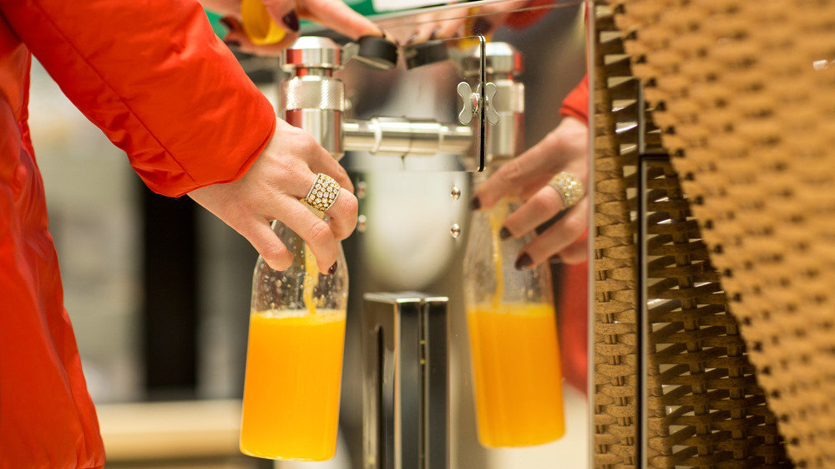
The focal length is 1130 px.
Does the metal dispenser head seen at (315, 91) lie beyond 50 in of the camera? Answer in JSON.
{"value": false}
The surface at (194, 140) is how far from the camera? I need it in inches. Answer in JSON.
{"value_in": 26.1}
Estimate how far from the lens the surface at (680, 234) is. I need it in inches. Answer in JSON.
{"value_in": 29.2}
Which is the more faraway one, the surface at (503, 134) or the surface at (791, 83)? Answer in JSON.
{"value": "surface at (503, 134)"}
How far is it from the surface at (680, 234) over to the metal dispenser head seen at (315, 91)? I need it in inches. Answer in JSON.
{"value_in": 10.3}
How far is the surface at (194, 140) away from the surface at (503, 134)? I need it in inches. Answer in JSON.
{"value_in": 8.7}
